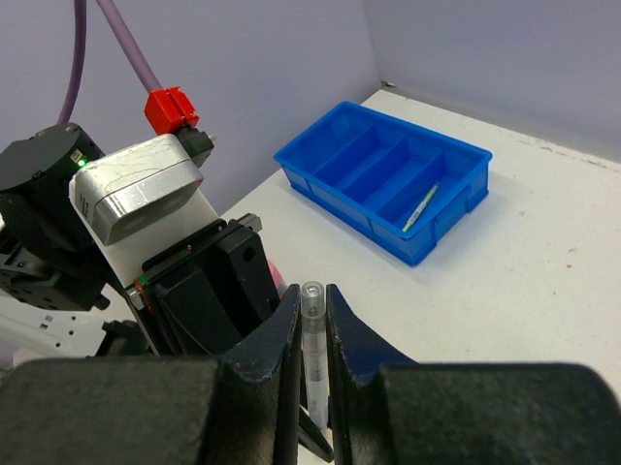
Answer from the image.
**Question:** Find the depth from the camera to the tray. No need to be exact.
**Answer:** 28 inches

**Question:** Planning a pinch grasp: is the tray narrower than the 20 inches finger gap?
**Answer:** Yep

